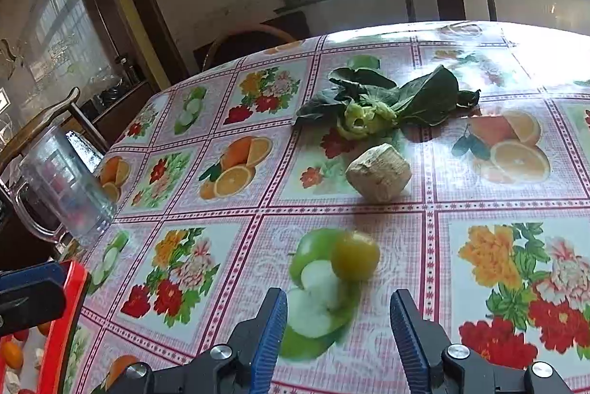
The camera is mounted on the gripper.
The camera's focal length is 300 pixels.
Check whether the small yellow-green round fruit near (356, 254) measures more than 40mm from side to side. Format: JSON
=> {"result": false}
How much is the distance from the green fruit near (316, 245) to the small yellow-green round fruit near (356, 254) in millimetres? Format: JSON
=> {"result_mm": 42}
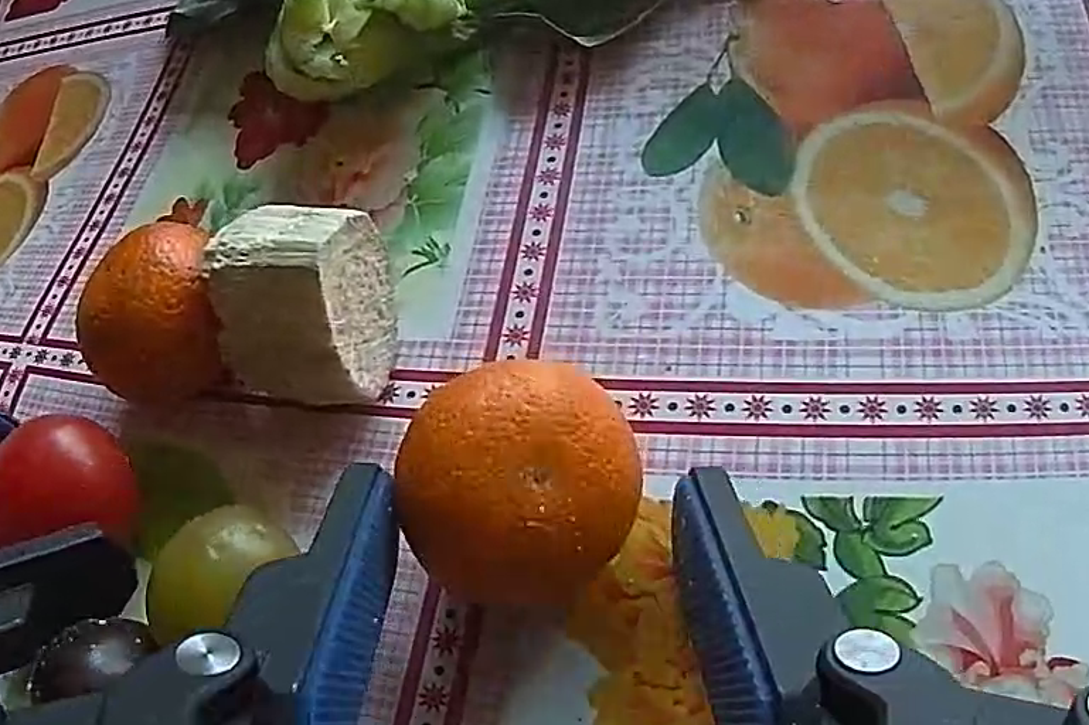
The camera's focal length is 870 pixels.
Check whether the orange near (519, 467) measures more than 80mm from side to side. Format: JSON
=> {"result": false}
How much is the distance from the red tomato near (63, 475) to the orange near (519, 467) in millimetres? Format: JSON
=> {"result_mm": 86}
